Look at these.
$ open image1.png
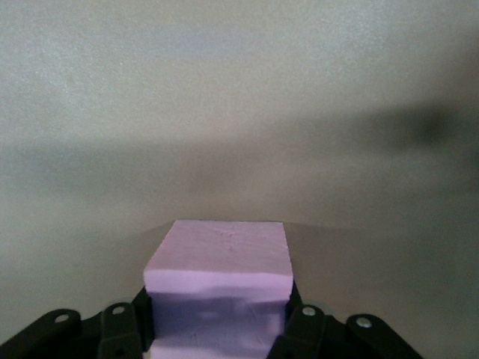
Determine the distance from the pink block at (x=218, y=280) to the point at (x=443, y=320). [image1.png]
~16.5 cm

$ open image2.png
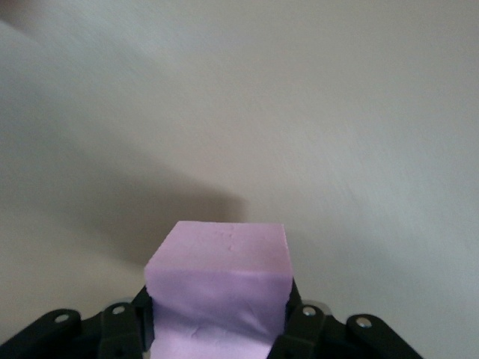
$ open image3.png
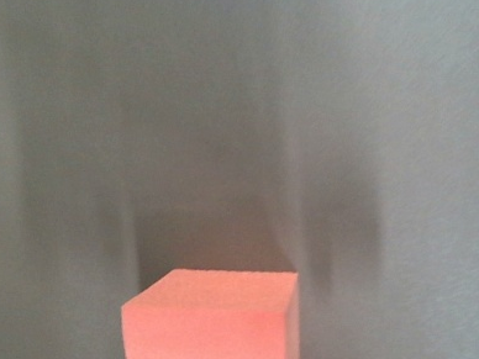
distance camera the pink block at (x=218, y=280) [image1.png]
~11.9 cm

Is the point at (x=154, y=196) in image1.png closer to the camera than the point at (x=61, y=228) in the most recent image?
yes

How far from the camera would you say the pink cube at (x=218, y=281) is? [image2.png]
~11.9 cm

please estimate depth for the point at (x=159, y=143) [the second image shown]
~20.2 cm

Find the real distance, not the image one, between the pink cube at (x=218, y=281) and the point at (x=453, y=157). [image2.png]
~20.9 cm

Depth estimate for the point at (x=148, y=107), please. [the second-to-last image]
~19.7 cm

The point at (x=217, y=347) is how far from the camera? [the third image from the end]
~12.7 cm

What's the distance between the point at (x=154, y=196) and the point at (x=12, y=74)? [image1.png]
~9.8 cm

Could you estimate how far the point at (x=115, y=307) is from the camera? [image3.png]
~23.2 cm

